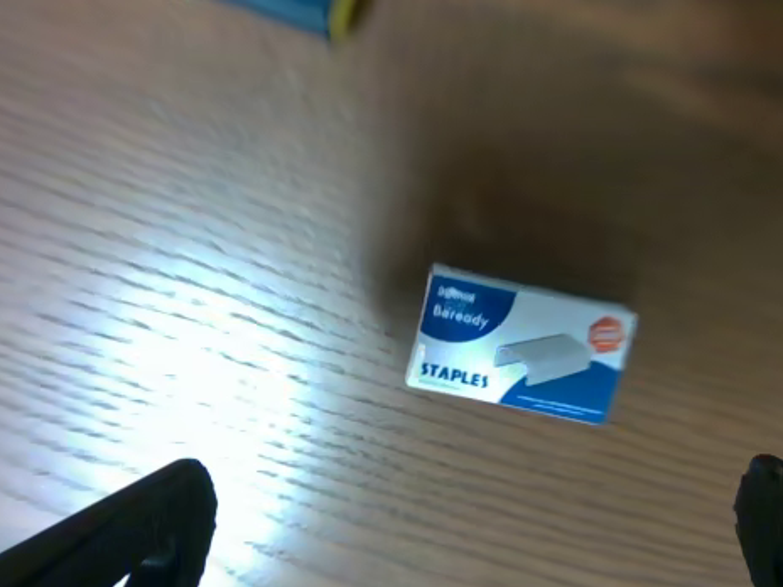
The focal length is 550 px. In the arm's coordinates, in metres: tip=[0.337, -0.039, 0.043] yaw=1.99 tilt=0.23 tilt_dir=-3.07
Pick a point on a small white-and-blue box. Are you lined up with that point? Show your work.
Small white-and-blue box: at (523, 346)
Going straight down, the gripper lands at: (454, 404)
Error right in the picture: about 0.017 m
Error up in the picture: about 0.016 m
Picture right, in the arm's axes = (cos(yaw), sin(yaw)) = (cos(1.99), sin(1.99)) = (-0.407, 0.913)
Picture up, in the arm's axes = (-sin(yaw), cos(yaw)) = (-0.913, -0.407)
Move = error right * picture right + error up * picture up = 0.017 * (-0.407, 0.913) + 0.016 * (-0.913, -0.407) = (-0.022, 0.009) m
New position = tip + move = (0.337, -0.039) + (-0.022, 0.009) = (0.315, -0.030) m
Distance to move = sqrt((-0.022)^2 + 0.009^2) = 0.024 m
Lined up (within 0.02 m)? 0.024 >= 0.02, so no
